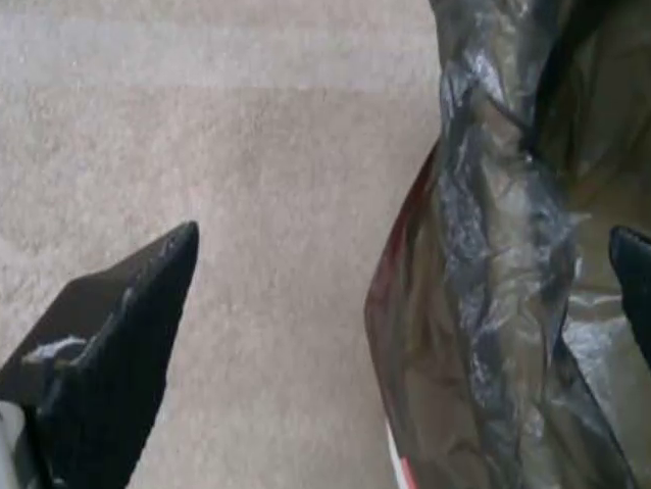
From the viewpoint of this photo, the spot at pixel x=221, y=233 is 32 cm away.
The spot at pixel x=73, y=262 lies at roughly 31 cm from the camera.
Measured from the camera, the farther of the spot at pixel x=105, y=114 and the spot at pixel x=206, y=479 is the spot at pixel x=105, y=114.
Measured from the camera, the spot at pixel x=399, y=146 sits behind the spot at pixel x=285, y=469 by 8 cm.
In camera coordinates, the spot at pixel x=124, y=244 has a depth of 32 cm.
